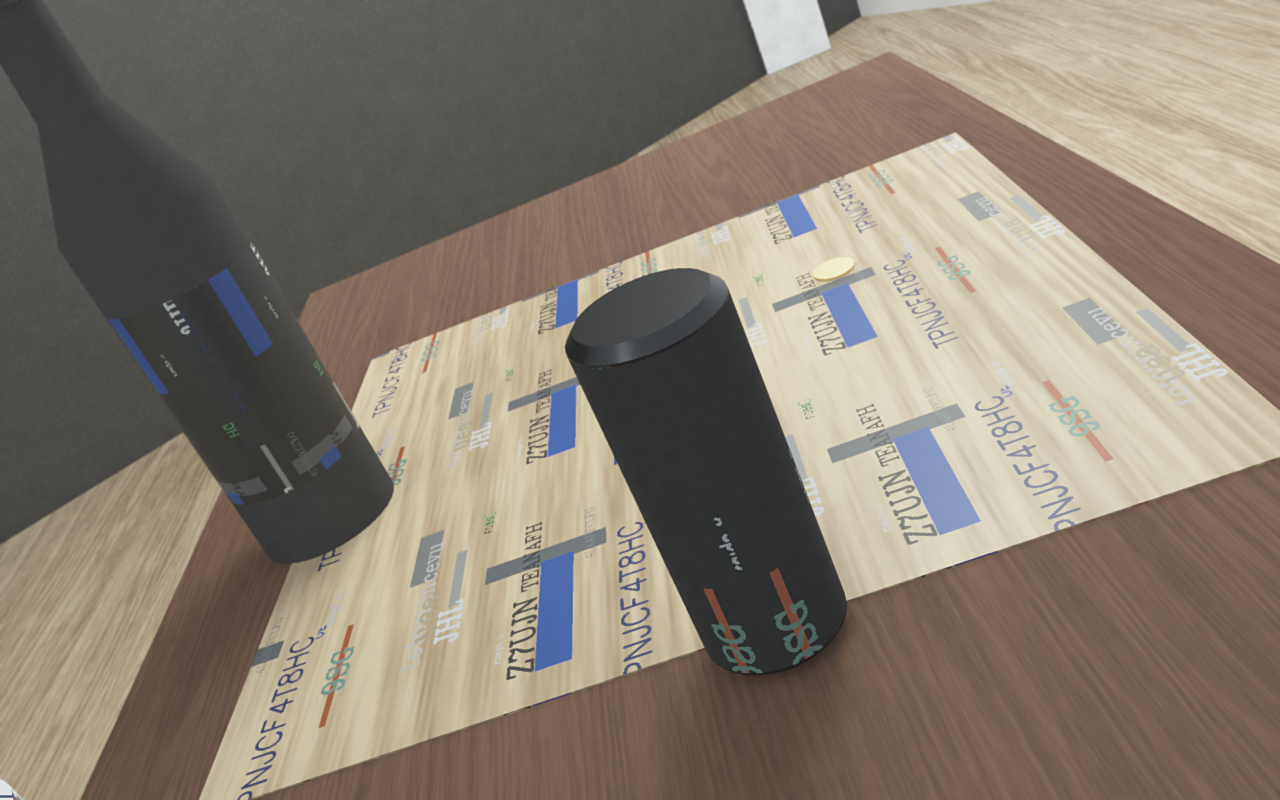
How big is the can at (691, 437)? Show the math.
Actual size ≈ 13.8 cm
Edge pixels: (631, 280), (781, 671)
Apparent size = √((781 - 631)² + (671 - 280)²) = 419 px
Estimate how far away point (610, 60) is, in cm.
316.2
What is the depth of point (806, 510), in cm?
36.1
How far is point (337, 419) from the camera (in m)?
0.565
